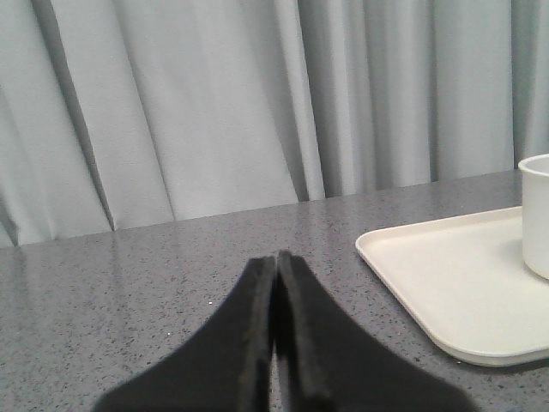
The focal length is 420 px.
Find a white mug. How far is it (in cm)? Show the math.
Position in the image: (530, 249)
Opposite edges: (533, 156), (533, 271)
Apparent span = 271 - 156 = 115 px
True span ≈ 9.6 cm
Depth = focal length × true span / apparent span = 420 × 9.6 / 115 = 35.1 cm
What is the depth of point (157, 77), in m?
0.604
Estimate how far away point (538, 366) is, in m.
0.245
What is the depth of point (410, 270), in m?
0.376
